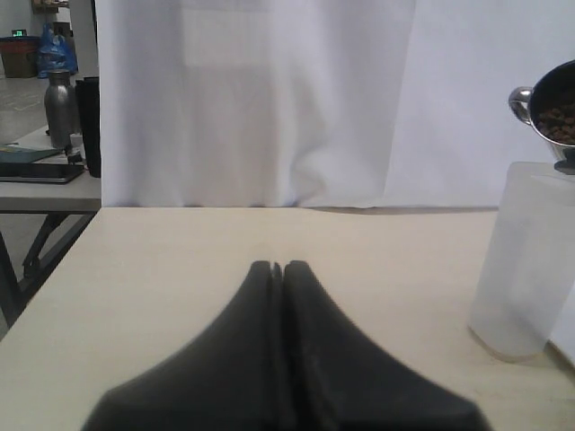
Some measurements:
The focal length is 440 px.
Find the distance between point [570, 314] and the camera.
0.456 m
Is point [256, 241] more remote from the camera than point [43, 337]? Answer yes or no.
yes
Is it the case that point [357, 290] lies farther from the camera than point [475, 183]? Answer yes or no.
no
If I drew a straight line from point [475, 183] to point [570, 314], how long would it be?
0.272 m
